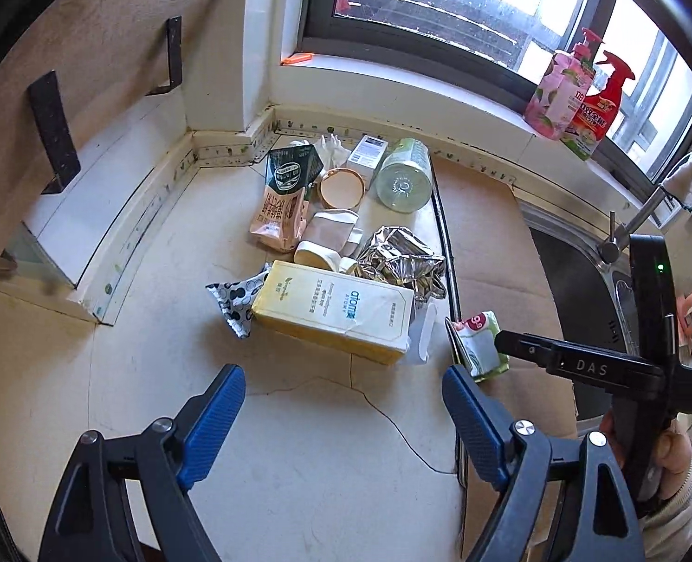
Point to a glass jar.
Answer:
(401, 175)

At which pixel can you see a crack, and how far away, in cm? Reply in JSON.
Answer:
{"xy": [389, 418], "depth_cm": 20.5}

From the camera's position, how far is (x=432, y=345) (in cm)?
24.6

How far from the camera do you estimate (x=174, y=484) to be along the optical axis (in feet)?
0.156

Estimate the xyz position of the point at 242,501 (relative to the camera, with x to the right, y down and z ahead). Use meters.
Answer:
(-0.073, 0.157, 0.150)

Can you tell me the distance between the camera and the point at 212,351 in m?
0.210

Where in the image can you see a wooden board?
(63, 61)

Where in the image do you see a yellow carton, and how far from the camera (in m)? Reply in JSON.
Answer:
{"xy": [336, 313], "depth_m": 0.202}

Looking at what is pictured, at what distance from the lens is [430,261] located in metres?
0.242

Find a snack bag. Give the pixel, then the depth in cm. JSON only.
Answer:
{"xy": [283, 195], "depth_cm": 26.6}

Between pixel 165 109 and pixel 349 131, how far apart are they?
0.903 ft

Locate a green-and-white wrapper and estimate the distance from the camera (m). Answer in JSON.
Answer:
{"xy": [478, 344], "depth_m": 0.234}

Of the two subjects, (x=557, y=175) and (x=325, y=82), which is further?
(x=557, y=175)

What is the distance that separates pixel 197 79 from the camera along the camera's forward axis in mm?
252

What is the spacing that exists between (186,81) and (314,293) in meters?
0.318

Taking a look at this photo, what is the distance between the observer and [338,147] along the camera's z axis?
321 mm

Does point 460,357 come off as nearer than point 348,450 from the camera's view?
No

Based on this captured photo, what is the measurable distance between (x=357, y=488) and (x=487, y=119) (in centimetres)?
51.3

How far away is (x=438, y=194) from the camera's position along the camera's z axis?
36.0 cm

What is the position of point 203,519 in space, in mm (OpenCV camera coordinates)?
(-103, 172, 134)

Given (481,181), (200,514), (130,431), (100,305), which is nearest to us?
(200,514)

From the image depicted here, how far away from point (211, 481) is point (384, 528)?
0.133m

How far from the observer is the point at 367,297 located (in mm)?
212
